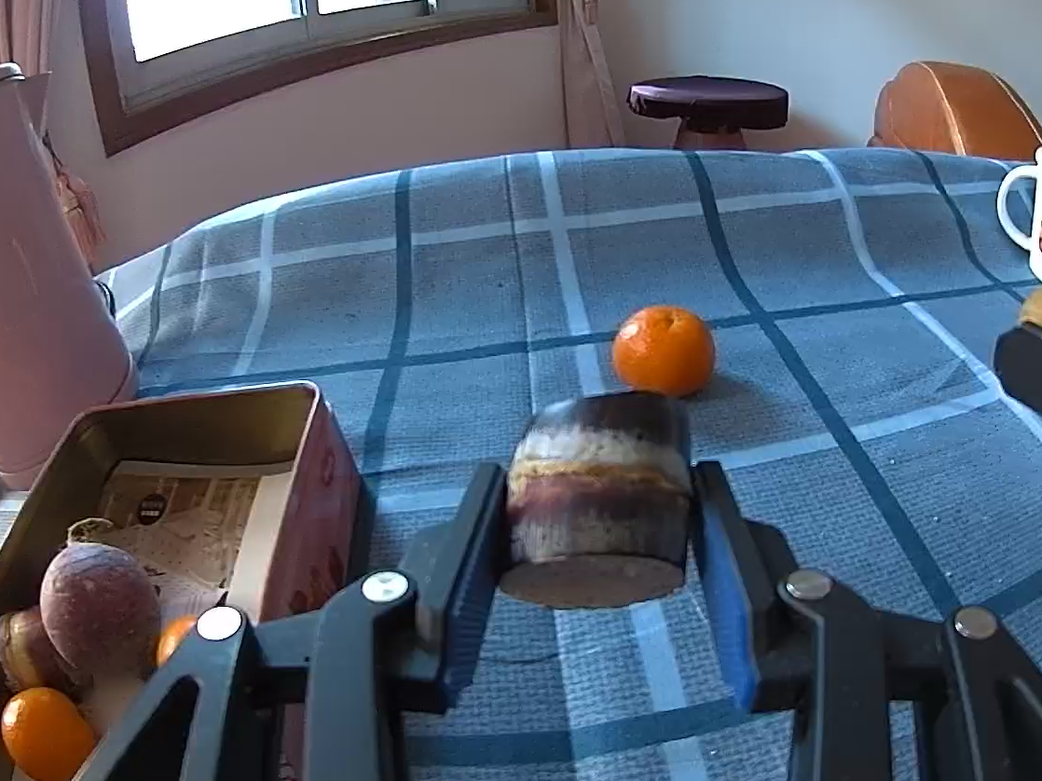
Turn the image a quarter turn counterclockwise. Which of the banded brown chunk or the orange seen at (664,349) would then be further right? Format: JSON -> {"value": "the banded brown chunk"}
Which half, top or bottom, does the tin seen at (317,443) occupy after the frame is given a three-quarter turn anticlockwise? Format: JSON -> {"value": "top"}
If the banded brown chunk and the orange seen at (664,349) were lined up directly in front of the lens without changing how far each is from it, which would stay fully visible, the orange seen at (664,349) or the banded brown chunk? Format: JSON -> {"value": "the banded brown chunk"}
